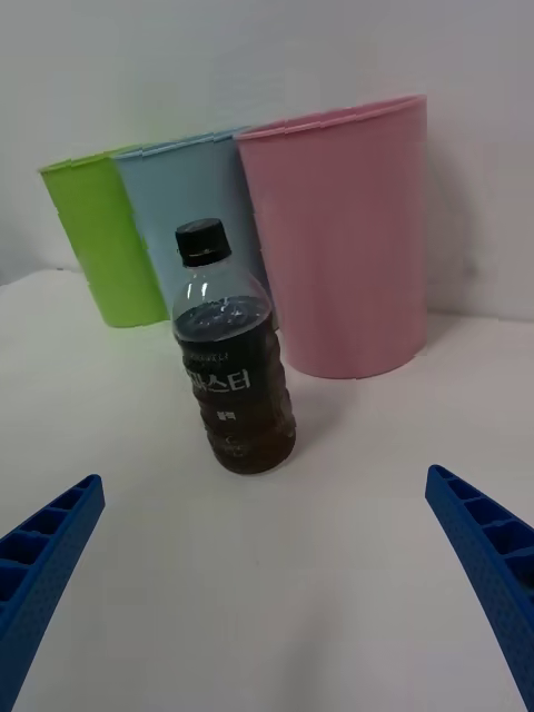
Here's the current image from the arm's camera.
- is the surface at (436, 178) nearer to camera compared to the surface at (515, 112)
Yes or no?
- no
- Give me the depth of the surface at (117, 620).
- 25.2 cm
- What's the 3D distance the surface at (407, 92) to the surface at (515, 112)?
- 9.8 cm
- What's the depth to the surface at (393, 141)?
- 32.4 cm
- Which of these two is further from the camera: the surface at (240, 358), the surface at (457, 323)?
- the surface at (457, 323)
